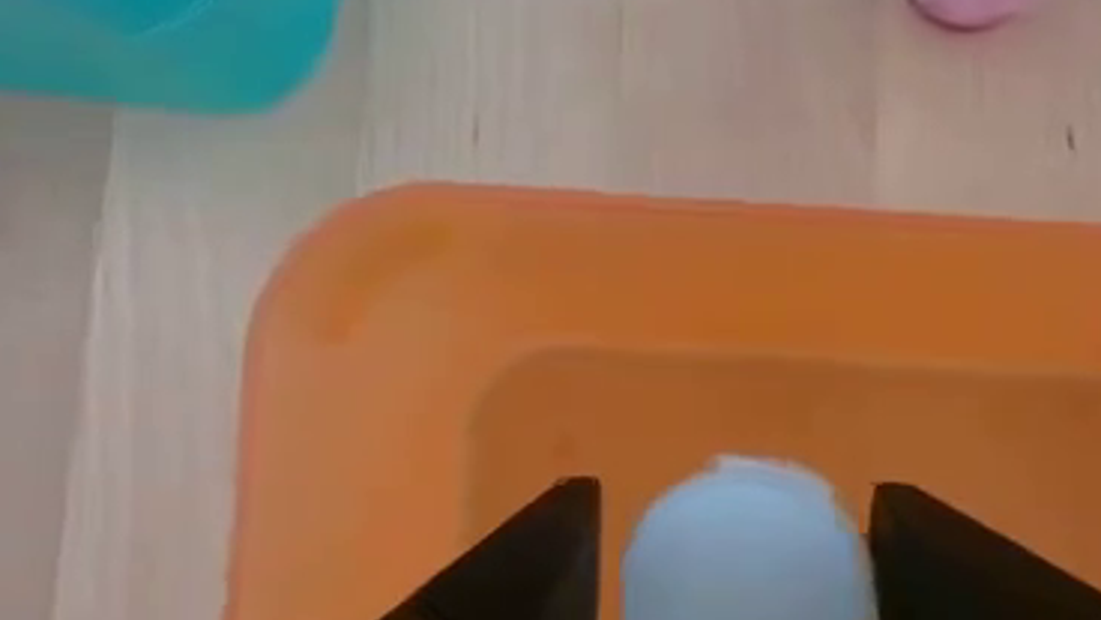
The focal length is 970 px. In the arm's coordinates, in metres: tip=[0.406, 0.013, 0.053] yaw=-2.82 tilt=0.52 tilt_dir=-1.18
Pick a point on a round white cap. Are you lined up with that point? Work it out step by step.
Round white cap: at (740, 597)
Where the gripper would land: (741, 532)
Gap right in the picture ≈ -0.001 m
Gap up in the picture ≈ -0.006 m
Picture right, in the arm's axes = (cos(yaw), sin(yaw)) = (cos(-2.82), sin(-2.82)) = (-0.949, -0.316)
Picture up, in the arm's axes = (-sin(yaw), cos(yaw)) = (0.316, -0.949)
Move = gap right × picture right + gap up × picture up = -0.001 × (-0.949, -0.316) + (-0.006) × (0.316, -0.949) = (-0.001, 0.006) m
Goal = tip + move = (0.406, 0.013) + (-0.001, 0.006) = (0.405, 0.019) m
Length of the move = √((-0.001)² + 0.006²) = 0.006 m
Lined up (within 0.02 m)? 0.006 < 0.02, so yes
